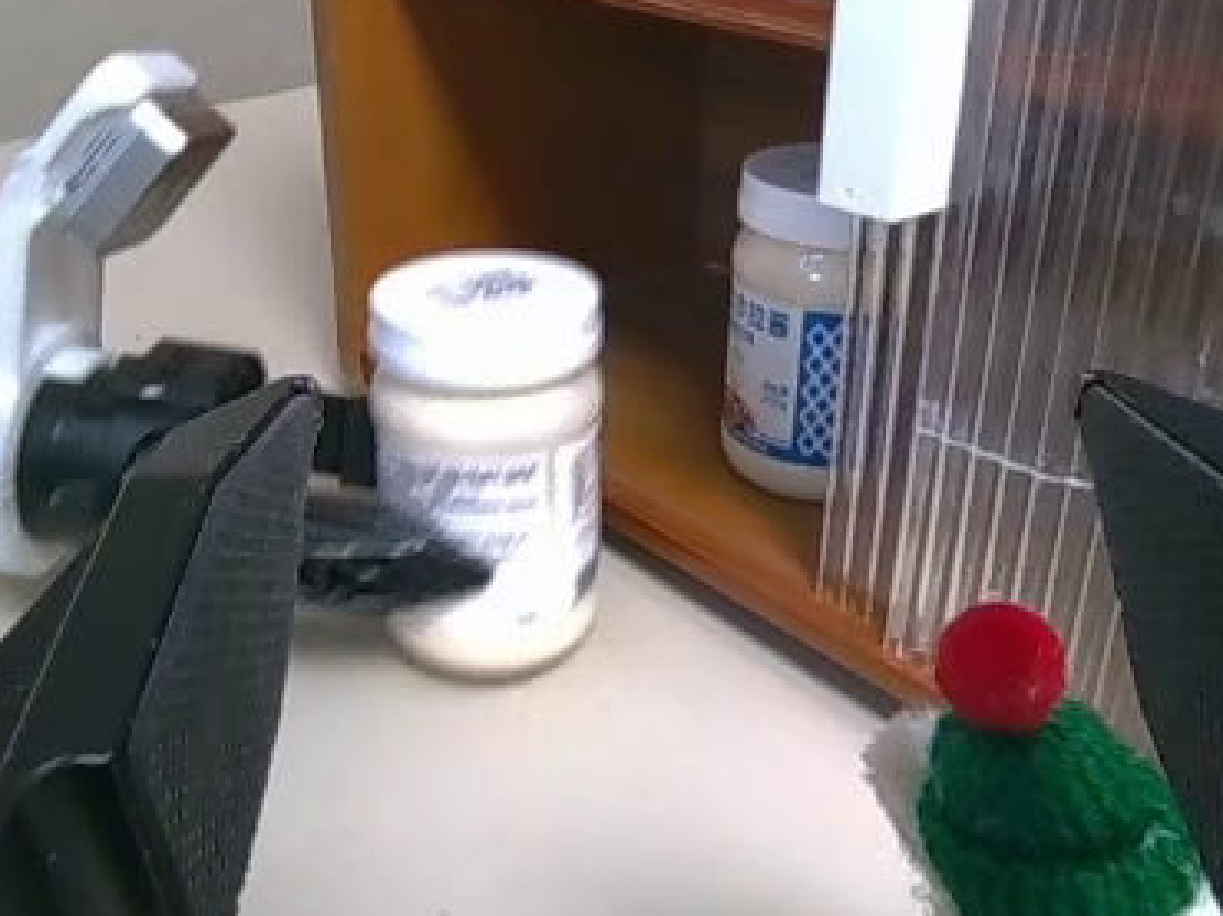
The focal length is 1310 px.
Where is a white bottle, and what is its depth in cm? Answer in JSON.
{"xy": [484, 338], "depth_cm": 29.0}
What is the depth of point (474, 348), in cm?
28.8
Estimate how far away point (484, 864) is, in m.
0.272
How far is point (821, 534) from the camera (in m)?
0.314
